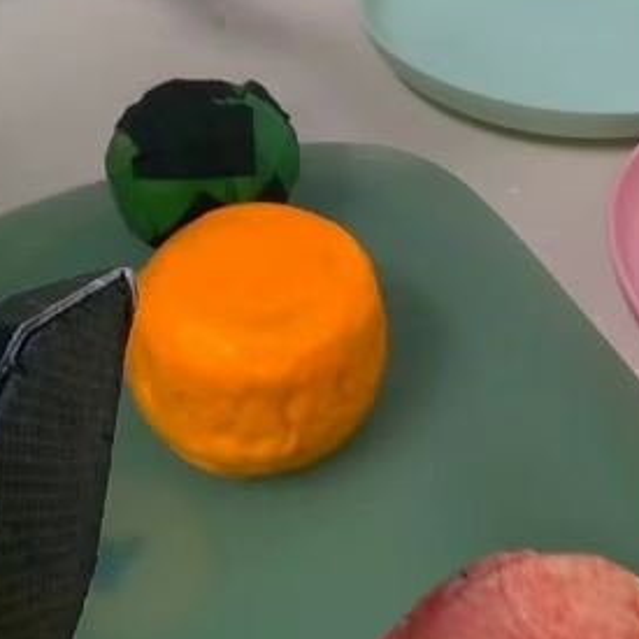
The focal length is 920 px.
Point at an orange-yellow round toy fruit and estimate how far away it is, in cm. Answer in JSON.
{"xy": [259, 331], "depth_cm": 21.3}
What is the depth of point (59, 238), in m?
0.319
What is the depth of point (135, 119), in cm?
28.7
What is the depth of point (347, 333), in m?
0.222
